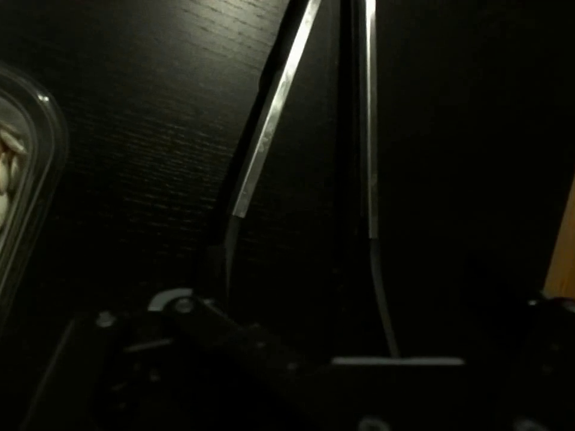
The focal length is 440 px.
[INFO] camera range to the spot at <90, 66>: 230 millimeters
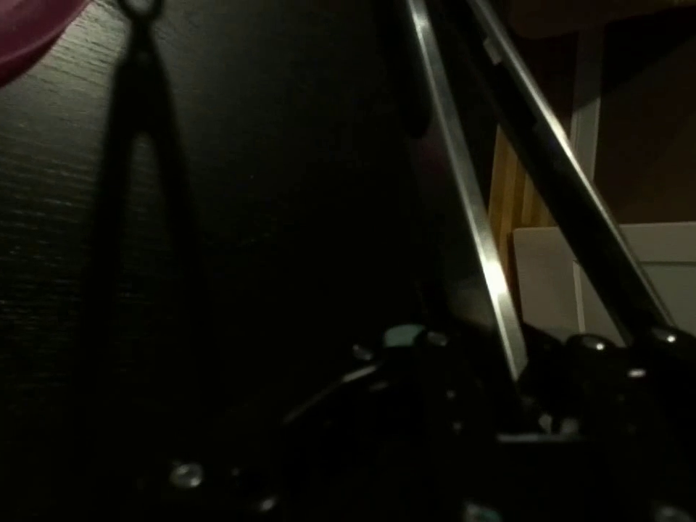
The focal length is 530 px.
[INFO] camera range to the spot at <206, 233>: 285 millimeters
